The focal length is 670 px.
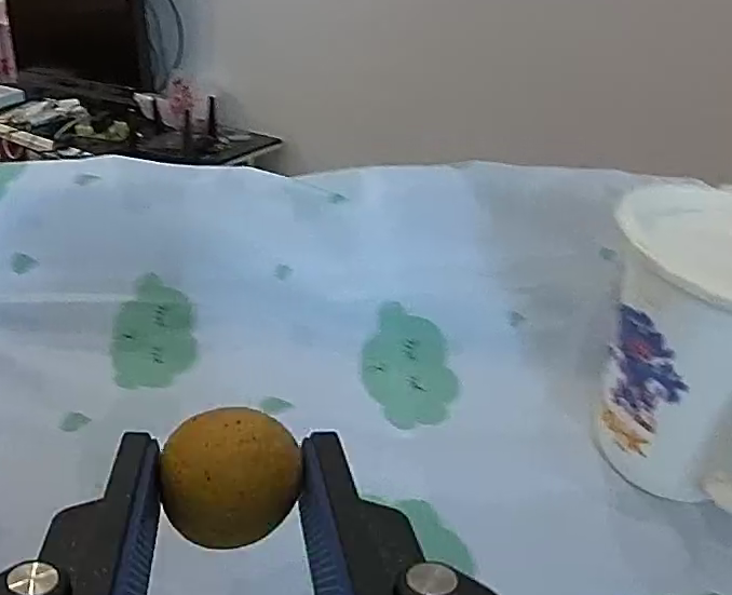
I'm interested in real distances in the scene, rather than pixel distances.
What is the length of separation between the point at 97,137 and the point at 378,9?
30.97 inches

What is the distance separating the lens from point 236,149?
1.54m

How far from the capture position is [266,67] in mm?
1553

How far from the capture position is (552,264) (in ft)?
1.06

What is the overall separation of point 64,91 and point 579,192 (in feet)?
6.37

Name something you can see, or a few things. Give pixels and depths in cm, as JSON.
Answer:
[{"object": "small brown fruit", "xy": [230, 475], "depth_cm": 10.8}, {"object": "mug", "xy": [713, 349], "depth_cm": 19.9}]

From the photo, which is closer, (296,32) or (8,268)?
(8,268)

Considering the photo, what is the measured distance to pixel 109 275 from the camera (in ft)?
1.06

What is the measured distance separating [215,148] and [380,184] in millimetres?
1278

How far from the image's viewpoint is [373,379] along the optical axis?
0.979 ft

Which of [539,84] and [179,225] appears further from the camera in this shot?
[539,84]

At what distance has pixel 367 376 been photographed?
300mm

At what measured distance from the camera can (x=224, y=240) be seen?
0.33 m

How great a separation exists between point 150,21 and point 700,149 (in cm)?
146.0

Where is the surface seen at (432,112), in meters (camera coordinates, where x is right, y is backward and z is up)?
(0.148, -1.357, 0.383)

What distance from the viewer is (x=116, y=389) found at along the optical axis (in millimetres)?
281

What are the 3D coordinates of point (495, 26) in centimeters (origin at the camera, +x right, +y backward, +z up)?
(26.8, -119.7, 51.4)

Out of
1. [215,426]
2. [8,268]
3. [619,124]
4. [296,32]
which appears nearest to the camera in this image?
[215,426]
